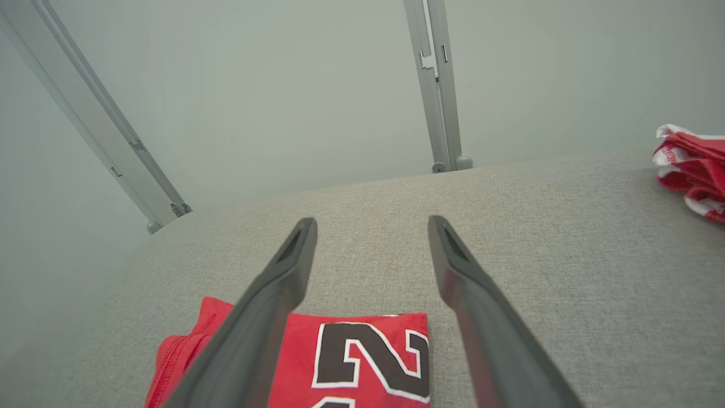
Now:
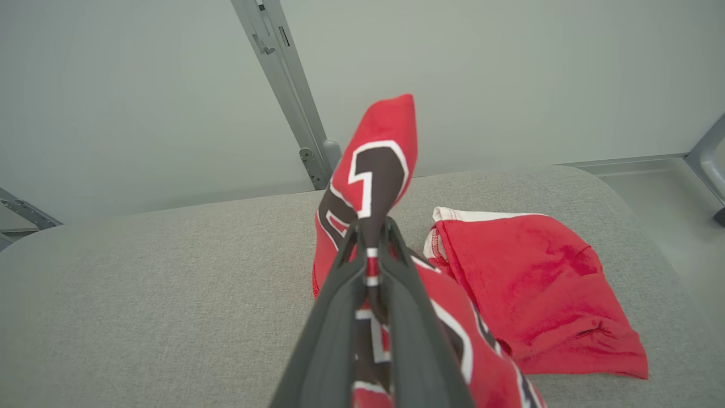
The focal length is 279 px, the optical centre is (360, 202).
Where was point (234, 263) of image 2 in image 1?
[410, 210]
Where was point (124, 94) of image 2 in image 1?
[299, 115]
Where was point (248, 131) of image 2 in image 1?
[391, 147]
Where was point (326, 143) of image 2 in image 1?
[460, 158]
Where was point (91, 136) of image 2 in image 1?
[261, 155]
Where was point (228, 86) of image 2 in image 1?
[385, 103]
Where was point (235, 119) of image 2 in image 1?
[382, 135]
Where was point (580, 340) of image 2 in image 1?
out of view
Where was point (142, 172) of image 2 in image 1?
[289, 190]
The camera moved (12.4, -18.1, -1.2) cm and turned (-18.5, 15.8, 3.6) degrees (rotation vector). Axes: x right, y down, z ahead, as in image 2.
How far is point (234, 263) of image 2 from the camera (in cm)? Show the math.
Same point in image 1: (410, 210)
Lens distortion: small
With the camera's turn undone = (410, 210) rotated by (18.5, -15.8, -3.6) degrees = (330, 117)
Parallax in y = 117 − 263 = -146 px
Pixels from centre = 117 − 202 = -85 px
Depth = (focal length × move down − pixels from centre × move ahead) / parallax = (279 × (-18.1) − (-85) × (-1.2)) / (-146) = (-5049.9 − 102) / (-146) = -5151.9 / (-146) = 35.3 cm
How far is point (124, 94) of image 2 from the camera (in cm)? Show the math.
Same point in image 1: (299, 115)
Lens distortion: too large to triangulate
Estimated depth ≈ 51.8 cm
